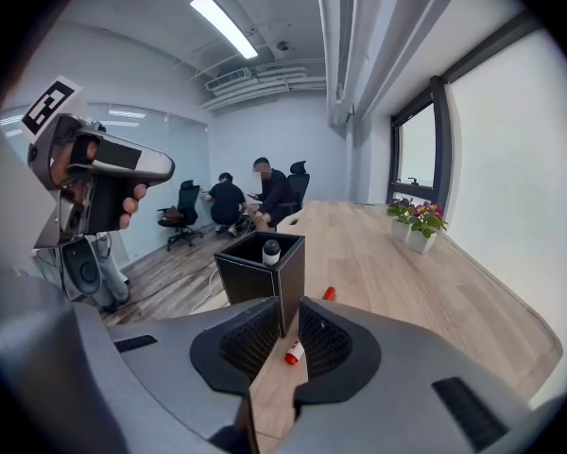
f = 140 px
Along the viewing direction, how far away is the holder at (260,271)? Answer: 0.13 metres
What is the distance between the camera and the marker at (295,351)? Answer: 0.13 metres
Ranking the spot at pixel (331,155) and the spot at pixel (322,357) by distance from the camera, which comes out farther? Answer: the spot at pixel (331,155)
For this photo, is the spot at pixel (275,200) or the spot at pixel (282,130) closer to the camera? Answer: the spot at pixel (275,200)
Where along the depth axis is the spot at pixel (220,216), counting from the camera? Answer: 2.28 metres
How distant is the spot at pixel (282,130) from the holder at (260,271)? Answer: 3.08 metres
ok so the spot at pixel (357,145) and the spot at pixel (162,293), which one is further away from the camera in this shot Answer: the spot at pixel (357,145)
